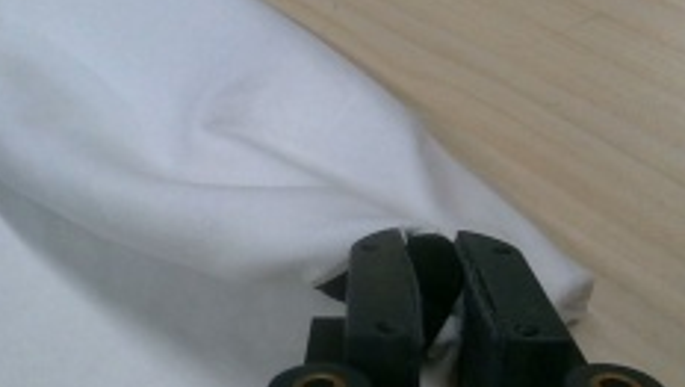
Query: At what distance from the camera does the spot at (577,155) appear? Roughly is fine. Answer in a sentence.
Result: By my estimate, the spot at (577,155) is 8in from the camera.
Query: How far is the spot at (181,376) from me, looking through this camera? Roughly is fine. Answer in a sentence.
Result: The spot at (181,376) sits 7in from the camera.
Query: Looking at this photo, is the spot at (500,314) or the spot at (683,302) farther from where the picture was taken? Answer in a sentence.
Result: Of the spot at (500,314) and the spot at (683,302), the camera is farther from the spot at (683,302).
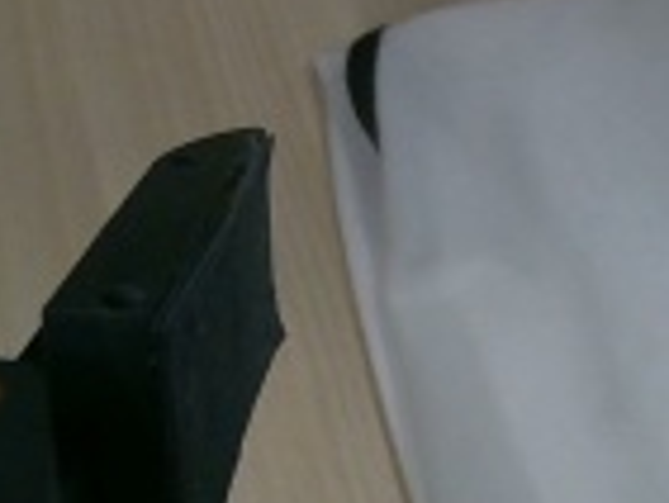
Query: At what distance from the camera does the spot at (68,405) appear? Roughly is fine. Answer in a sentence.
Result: By my estimate, the spot at (68,405) is 3in from the camera.
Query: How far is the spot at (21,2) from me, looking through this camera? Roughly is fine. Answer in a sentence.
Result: The spot at (21,2) sits 9in from the camera.
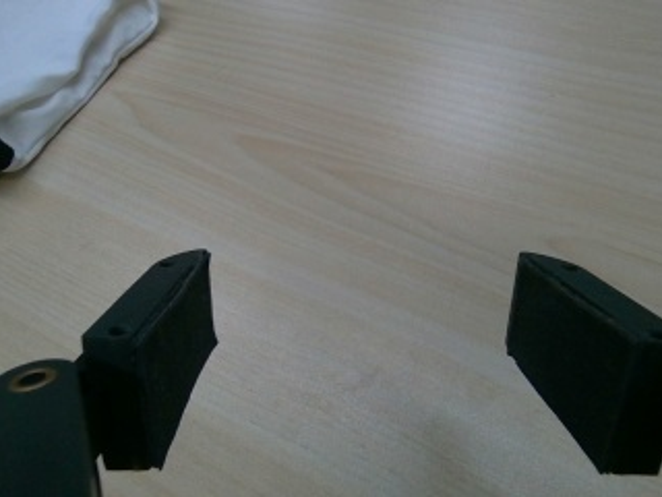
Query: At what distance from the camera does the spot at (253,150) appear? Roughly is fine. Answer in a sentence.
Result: By my estimate, the spot at (253,150) is 8in from the camera.
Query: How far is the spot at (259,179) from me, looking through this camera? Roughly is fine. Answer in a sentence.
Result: The spot at (259,179) sits 8in from the camera.
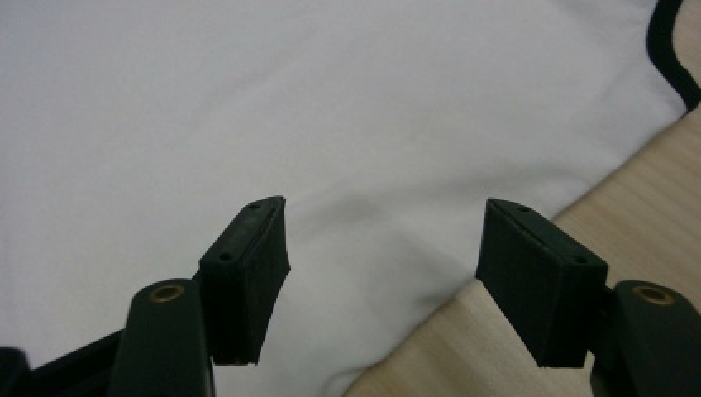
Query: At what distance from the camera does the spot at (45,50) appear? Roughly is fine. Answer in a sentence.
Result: By my estimate, the spot at (45,50) is 7in from the camera.
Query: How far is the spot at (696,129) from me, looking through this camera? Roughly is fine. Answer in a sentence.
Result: The spot at (696,129) sits 6in from the camera.
